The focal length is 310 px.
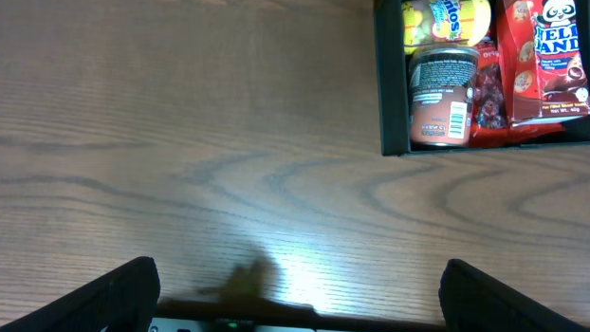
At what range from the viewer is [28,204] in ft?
1.263

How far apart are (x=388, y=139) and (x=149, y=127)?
0.962 feet

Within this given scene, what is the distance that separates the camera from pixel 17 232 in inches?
15.17

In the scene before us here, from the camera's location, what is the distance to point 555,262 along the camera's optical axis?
0.385 m

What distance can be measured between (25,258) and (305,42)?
44.5 centimetres

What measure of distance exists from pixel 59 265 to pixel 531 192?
1.979 ft

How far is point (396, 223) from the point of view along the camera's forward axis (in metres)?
0.384

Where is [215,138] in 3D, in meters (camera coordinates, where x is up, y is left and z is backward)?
(0.035, 0.099, -0.384)

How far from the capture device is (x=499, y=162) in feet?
1.259

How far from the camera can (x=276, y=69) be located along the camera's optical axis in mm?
383

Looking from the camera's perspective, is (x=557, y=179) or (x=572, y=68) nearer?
(x=572, y=68)

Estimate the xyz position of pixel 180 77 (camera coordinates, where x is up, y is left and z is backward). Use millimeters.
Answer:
(111, 143, -383)

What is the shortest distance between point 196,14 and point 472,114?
35.1 cm

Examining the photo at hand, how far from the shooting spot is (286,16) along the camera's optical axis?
1.254 ft

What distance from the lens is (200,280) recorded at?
15.15 inches

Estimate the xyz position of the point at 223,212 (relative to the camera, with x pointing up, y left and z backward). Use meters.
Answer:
(-0.057, 0.089, -0.384)

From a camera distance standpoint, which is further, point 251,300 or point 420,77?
point 251,300

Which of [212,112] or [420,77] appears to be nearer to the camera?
[420,77]

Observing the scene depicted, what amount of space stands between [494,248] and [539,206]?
0.077 metres

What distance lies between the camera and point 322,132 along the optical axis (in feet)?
1.258

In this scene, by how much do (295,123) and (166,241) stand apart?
0.218 metres
